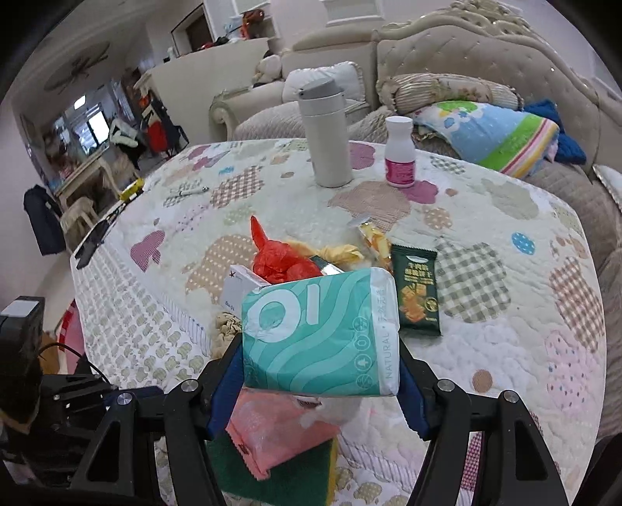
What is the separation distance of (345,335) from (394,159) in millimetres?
315

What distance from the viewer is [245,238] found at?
13.02 inches

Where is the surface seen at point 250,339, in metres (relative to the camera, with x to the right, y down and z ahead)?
(-0.028, 0.029, 0.105)

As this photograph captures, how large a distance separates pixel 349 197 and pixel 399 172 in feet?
0.285

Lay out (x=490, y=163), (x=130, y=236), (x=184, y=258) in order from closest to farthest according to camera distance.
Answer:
(x=184, y=258) < (x=130, y=236) < (x=490, y=163)

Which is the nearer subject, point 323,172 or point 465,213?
point 465,213

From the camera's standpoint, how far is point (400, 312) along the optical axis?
0.663ft

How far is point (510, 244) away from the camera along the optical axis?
0.767ft

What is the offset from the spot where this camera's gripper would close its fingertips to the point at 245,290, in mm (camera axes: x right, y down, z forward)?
(-61, -24, 78)

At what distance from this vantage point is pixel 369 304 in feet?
0.291

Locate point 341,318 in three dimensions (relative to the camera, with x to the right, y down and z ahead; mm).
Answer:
(11, 16, 91)

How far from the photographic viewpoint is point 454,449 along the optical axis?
0.043 m

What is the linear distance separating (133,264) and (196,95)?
5.110 ft

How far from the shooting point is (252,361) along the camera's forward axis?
0.101m

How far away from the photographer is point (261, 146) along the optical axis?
0.576 metres

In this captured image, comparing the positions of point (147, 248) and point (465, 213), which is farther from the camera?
point (147, 248)

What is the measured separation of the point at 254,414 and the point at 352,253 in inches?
7.01

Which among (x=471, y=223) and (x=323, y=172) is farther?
(x=323, y=172)

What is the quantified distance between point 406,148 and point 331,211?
14.8cm

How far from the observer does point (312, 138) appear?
1.022 ft

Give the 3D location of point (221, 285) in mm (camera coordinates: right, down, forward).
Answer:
(-114, 11, 285)

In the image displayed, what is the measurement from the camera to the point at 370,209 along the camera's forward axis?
0.318 meters

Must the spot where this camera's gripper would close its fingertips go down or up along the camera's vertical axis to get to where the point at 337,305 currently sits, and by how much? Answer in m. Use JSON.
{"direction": "up", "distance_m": 0.025}

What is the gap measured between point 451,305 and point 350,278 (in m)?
0.168

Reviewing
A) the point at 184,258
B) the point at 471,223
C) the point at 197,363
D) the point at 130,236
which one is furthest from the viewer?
the point at 130,236

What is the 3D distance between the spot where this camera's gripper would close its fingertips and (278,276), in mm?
99

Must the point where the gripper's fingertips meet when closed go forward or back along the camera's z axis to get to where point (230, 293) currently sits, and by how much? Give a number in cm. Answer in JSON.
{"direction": "forward", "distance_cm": 8.8}
